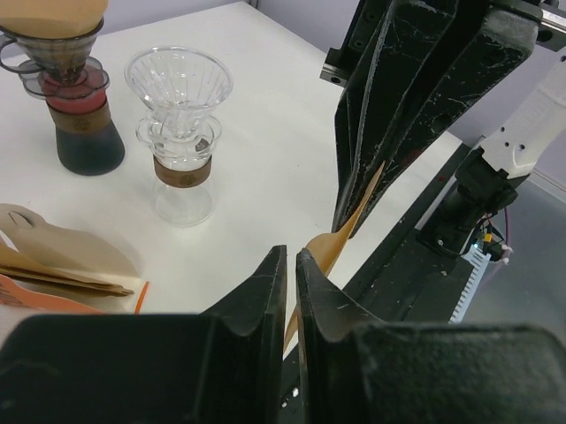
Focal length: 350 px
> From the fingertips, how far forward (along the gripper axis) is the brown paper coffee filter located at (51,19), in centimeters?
27.5 cm
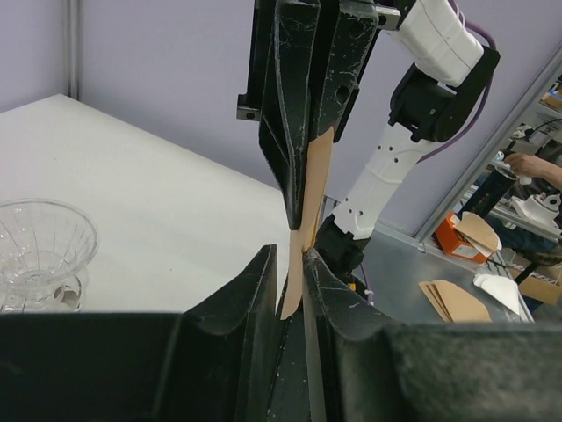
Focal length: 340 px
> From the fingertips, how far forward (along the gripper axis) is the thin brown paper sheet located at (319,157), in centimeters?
6.6 cm
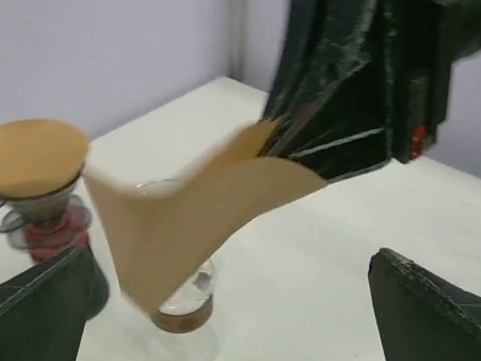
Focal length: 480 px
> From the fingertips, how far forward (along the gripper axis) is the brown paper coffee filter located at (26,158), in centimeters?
25.3 cm
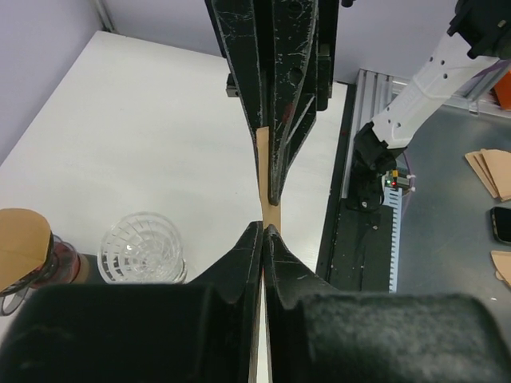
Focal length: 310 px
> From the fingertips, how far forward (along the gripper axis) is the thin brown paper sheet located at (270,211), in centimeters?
3.8 cm
